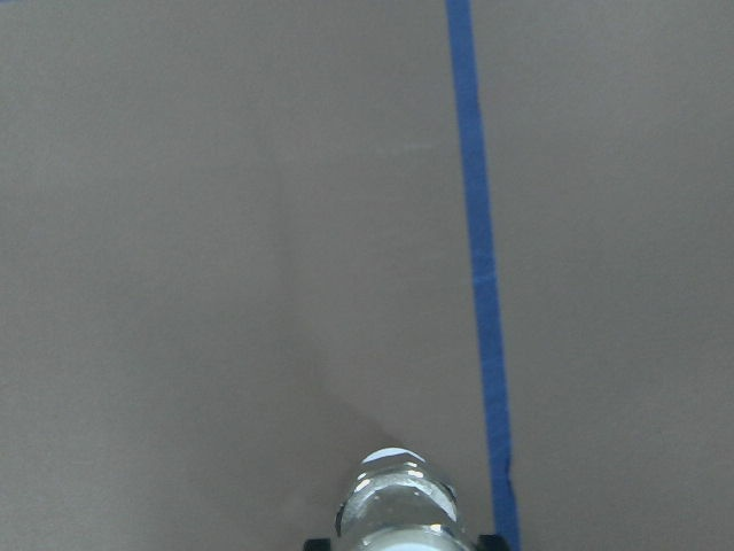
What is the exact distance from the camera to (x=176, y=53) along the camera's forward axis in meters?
0.219

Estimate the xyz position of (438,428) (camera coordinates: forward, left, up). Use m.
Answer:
(0.222, -0.030, -0.063)

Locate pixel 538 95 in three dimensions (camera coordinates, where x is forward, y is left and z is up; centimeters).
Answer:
(22.2, -7.2, 7.6)

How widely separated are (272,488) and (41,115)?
18.1 centimetres

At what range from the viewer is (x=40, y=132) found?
8.60 inches

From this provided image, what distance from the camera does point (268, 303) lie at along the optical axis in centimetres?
22.0

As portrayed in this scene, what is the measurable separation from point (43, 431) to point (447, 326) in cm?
17.3

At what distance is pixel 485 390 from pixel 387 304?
0.055m

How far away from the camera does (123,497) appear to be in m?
0.219

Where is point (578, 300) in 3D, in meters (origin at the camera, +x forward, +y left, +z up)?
(0.223, -0.088, -0.009)

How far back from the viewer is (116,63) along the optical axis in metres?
0.219

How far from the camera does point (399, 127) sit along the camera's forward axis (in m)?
0.221

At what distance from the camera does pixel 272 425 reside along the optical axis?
22.0 cm

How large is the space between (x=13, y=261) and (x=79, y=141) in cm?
5.6

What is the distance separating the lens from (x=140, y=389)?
0.219 m

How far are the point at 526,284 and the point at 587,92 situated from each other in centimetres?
8.4

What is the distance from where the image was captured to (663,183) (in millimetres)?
223

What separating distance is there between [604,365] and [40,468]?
9.37 inches
